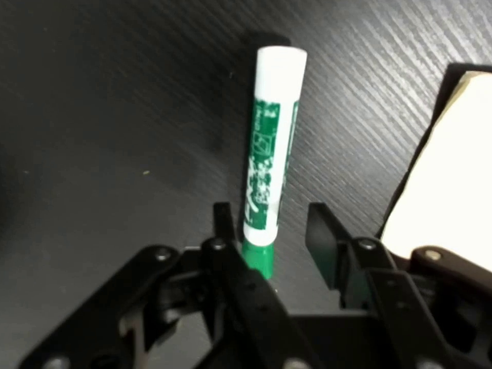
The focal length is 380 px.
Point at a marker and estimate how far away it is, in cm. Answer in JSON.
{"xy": [274, 148], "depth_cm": 15.9}
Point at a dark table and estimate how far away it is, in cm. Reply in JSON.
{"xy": [99, 128], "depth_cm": 17.0}
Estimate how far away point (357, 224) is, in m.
0.204
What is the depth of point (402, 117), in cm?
16.9
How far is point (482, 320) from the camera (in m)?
0.102
